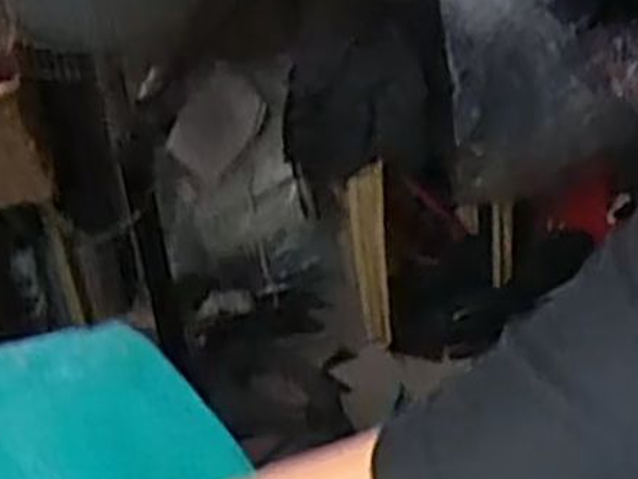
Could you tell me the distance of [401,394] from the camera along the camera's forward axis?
5.964 feet

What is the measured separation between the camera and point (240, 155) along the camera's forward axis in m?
1.868

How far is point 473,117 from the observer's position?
161.1 cm

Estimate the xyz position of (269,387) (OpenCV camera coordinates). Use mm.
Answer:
(-84, 251, 1848)

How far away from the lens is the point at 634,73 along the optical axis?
172.9 cm

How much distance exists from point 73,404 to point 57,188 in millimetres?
1109

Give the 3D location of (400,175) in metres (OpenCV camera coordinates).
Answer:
(0.129, -0.100, 1.751)

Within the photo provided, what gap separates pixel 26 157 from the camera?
159.0 cm

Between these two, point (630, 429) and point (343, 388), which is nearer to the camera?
point (630, 429)

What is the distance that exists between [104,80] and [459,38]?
52.5cm

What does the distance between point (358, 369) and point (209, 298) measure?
1.062ft

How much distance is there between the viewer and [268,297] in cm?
206.8

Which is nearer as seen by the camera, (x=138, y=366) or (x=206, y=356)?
(x=138, y=366)

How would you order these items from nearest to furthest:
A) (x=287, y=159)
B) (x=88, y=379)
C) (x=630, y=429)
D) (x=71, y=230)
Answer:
(x=630, y=429) < (x=88, y=379) < (x=71, y=230) < (x=287, y=159)

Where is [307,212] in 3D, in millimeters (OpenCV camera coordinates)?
(-21, -48, 1980)

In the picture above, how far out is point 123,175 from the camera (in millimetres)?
1812

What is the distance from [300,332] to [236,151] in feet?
1.204

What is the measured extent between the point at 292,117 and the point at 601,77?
0.499 meters

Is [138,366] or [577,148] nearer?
[138,366]

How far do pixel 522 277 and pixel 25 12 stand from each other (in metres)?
0.945

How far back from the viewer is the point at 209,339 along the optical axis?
6.254 feet

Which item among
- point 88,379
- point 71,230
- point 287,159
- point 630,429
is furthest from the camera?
point 287,159

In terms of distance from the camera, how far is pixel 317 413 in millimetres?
1844
